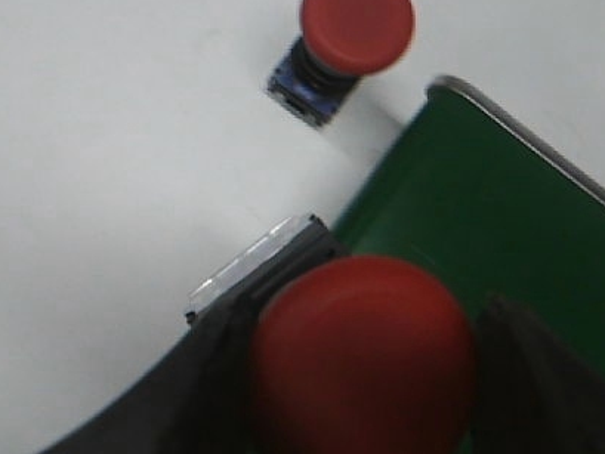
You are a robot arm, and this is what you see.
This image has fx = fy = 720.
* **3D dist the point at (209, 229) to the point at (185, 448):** 20.7 centimeters
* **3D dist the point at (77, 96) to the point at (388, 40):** 12.7 centimeters
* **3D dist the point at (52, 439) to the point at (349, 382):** 19.4 centimeters
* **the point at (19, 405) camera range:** 27.2 centimeters
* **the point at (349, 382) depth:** 11.2 centimeters
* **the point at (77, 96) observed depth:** 28.5 centimeters
